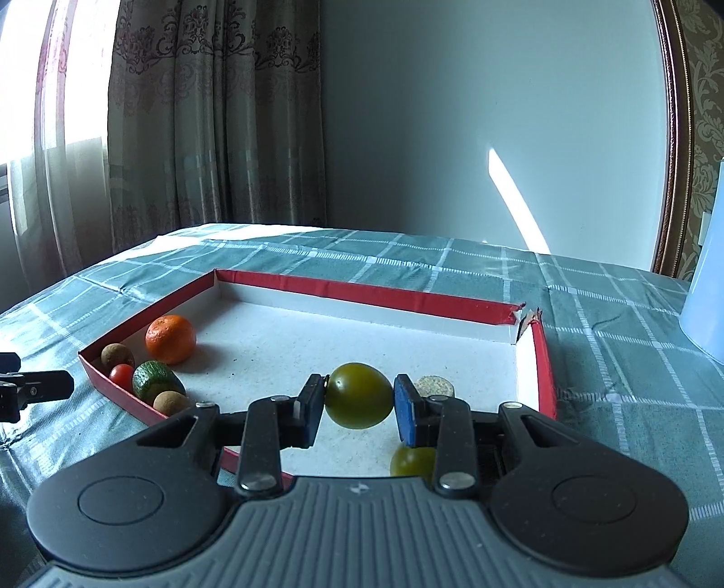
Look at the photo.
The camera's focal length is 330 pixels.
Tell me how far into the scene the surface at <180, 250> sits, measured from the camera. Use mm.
547 millimeters
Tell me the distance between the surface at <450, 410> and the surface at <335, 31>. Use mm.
1455 millimeters
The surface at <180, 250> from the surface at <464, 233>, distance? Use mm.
861 millimeters
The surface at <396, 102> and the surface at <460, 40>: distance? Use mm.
330 millimeters
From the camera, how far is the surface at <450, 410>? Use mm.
85 millimeters
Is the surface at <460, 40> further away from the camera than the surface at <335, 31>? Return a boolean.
false
